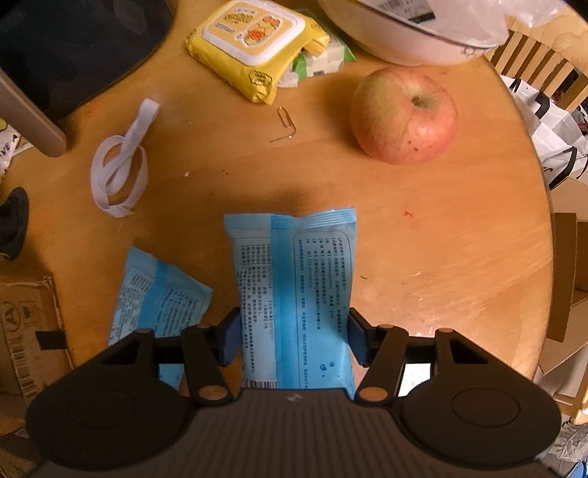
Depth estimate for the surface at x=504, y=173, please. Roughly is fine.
0.20 m
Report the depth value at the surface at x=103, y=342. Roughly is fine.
0.19 m
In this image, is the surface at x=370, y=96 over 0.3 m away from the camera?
no
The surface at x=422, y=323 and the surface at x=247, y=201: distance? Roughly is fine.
0.16 m
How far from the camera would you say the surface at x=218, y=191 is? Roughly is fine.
0.20 m
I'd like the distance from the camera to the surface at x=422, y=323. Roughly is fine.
0.19 m
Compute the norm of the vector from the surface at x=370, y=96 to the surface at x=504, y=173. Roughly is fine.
0.17 m
